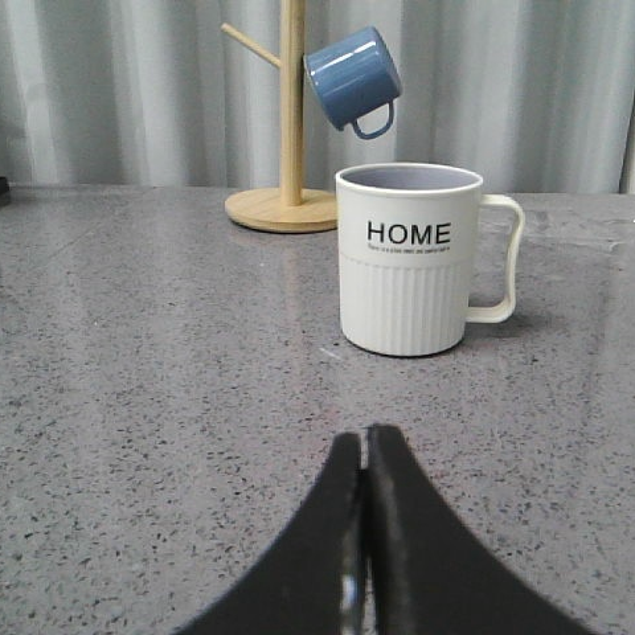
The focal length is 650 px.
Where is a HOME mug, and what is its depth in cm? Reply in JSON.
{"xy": [408, 258], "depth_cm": 33.3}
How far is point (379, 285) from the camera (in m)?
0.342
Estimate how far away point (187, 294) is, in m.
0.444
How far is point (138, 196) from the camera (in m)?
0.712
